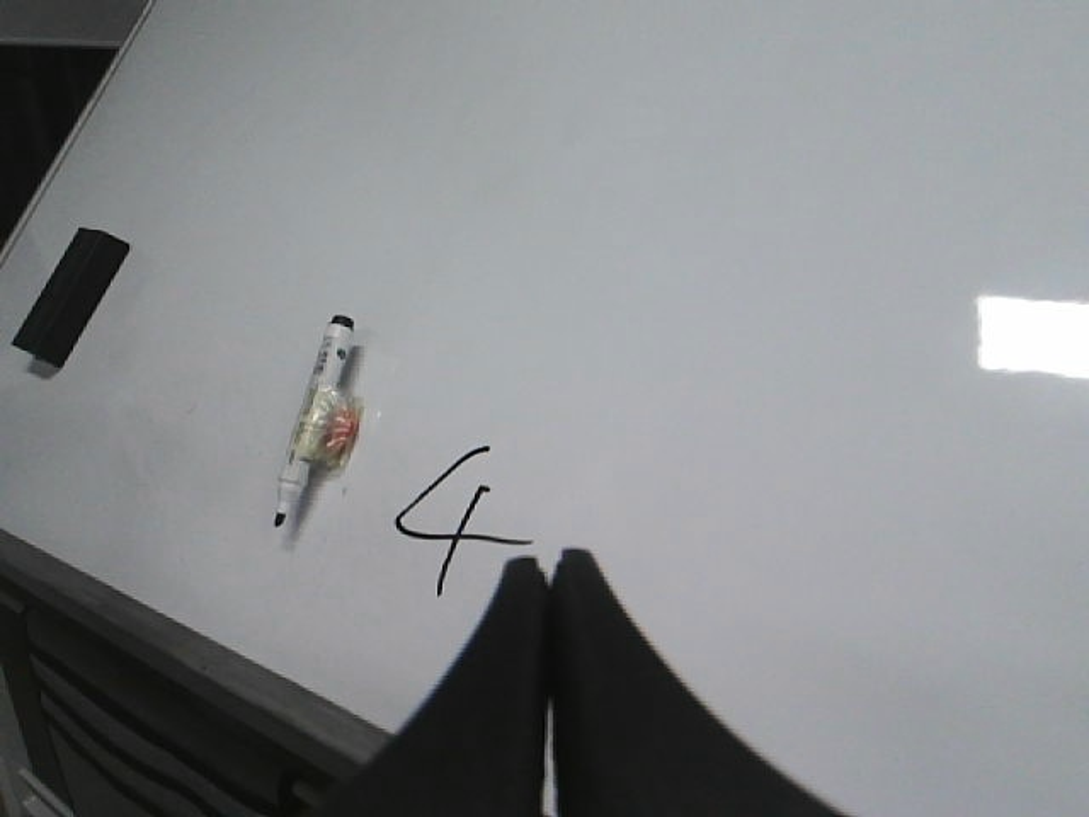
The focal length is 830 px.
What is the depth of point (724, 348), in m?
0.387
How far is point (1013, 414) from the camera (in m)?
0.310
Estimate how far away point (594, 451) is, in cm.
40.1
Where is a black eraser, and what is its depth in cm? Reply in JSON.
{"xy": [68, 295], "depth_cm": 70.7}
